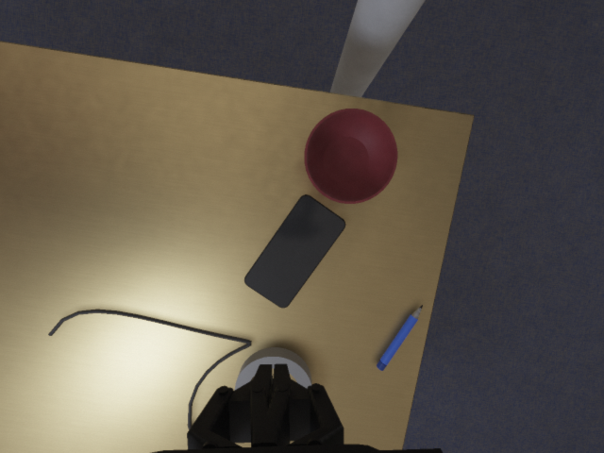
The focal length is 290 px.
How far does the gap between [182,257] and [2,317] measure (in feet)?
0.94

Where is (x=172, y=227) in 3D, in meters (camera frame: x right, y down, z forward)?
(-0.184, 0.002, 0.413)

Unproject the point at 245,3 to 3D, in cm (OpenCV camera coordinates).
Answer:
(-20.8, -82.6, 107.4)

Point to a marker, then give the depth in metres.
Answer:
[398,339], 0.424 metres

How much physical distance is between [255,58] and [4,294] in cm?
103.2

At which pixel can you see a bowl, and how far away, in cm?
(350, 156), 39.7 cm

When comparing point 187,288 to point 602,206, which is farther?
point 602,206

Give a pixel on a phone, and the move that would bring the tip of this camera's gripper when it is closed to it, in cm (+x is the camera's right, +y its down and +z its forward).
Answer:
(294, 251), offset (0.5, -4.6, 25.7)

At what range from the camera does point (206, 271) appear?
1.381ft

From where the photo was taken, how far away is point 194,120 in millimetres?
394

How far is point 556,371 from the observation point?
1.27 metres

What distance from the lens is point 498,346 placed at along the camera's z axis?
1.25 meters

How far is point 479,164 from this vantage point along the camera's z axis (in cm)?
115.4

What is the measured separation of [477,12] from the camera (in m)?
1.08

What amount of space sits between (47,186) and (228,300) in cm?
29.7

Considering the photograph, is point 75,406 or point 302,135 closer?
point 302,135

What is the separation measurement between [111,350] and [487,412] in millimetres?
1547

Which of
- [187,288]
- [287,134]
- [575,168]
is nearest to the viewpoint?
[287,134]

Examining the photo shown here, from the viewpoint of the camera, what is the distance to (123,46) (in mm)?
1092

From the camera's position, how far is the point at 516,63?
43.51 inches
